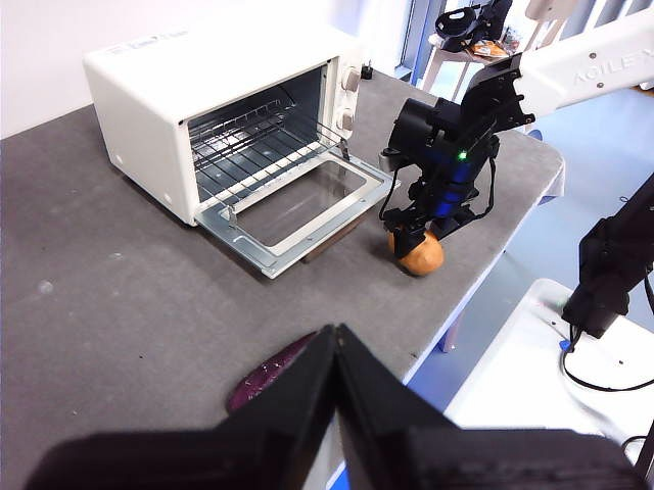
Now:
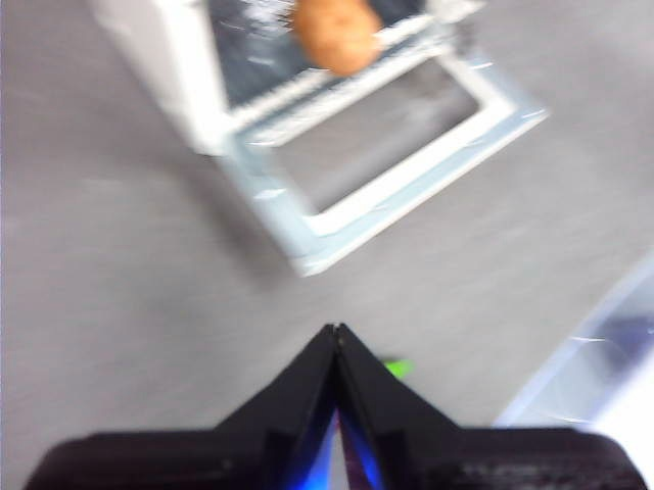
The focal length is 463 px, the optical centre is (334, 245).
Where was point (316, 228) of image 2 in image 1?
[271, 252]
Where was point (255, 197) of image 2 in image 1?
[228, 241]
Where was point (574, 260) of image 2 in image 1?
[443, 261]
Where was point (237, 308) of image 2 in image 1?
[223, 315]
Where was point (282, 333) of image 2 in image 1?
[256, 325]
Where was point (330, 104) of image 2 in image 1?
[268, 192]
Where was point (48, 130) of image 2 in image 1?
[76, 228]
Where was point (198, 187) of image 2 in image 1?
[186, 249]
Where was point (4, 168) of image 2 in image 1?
[46, 254]
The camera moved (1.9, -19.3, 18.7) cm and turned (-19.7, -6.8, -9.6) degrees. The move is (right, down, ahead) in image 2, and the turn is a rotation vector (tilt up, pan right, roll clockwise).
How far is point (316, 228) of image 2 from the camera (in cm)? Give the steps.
Same point in image 1: (271, 252)
Lens distortion: small
With the camera's turn undone = (271, 252) rotated by (19.7, 6.8, 9.6) degrees = (338, 82)
Shift in y = 82 − 228 = -146 px
Pixels from centre = 82 − 245 = -163 px
Depth = (focal length × move down − pixels from centre × move ahead) ÷ shift = (463 × (-19.3) − (-163) × 18.7) ÷ (-146) = (-8935.9 − (-3048.1)) ÷ (-146) = -5887.8 ÷ (-146) = 40.3 cm
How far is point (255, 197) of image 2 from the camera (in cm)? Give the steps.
Same point in image 1: (228, 241)
Lens distortion: small
With the camera's turn undone = (228, 241) rotated by (19.7, 6.8, 9.6) degrees = (296, 63)
Shift in y = 63 − 197 = -134 px
Pixels from centre = 63 − 245 = -182 px
Depth = (focal length × move down − pixels from centre × move ahead) ÷ shift = (463 × (-19.3) − (-182) × 18.7) ÷ (-134) = (-8935.9 − (-3403.4)) ÷ (-134) = -5532.5 ÷ (-134) = 41.3 cm
